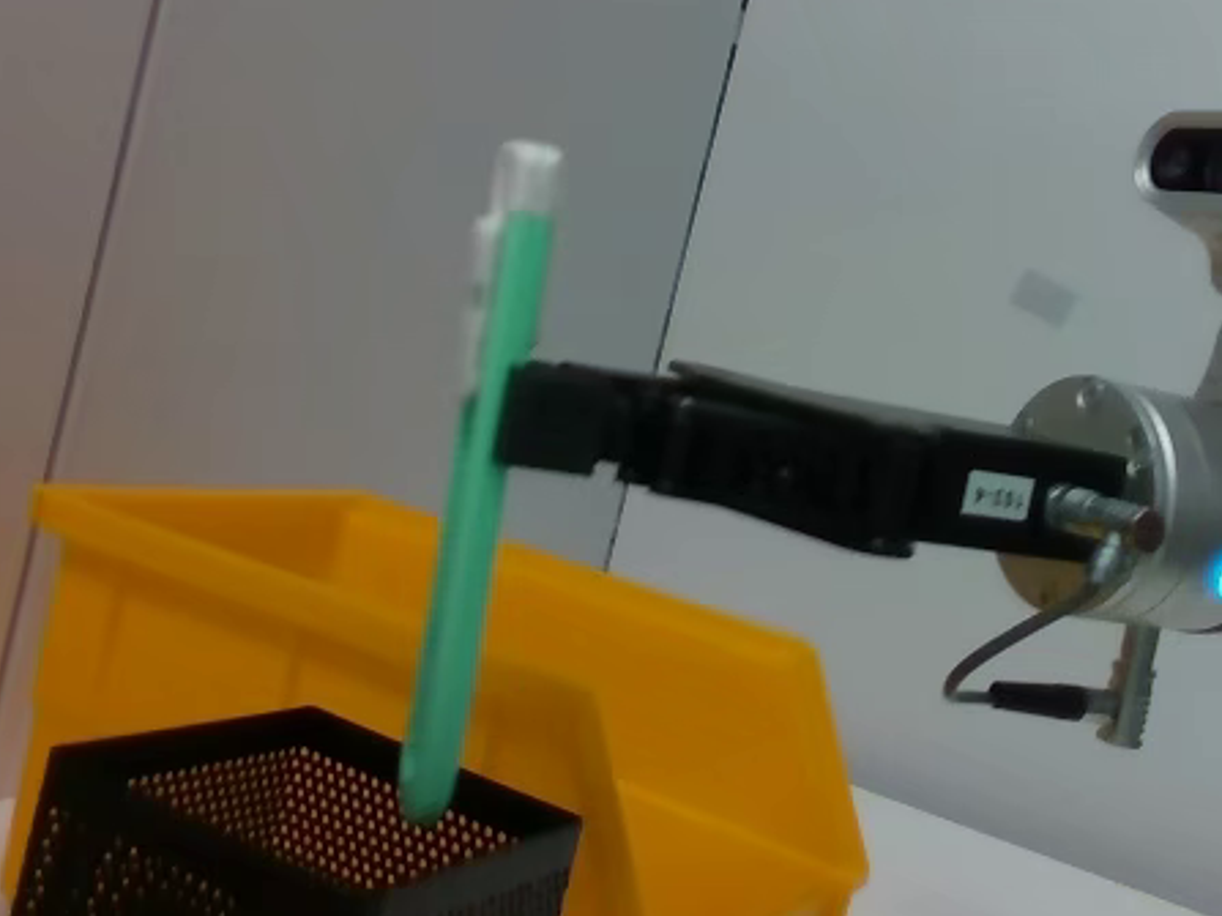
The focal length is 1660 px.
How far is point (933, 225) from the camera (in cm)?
89.1
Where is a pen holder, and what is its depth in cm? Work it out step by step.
Location: (231, 879)
Opposite edges: (23, 874), (567, 874)
Apparent size = 567 - 23 = 544 px
Real size ≈ 9.6 cm
Depth = focal length × real size / apparent size = 1660 × 9.6 / 544 = 29.3 cm
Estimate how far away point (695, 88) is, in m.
0.893
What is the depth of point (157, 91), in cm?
54.4
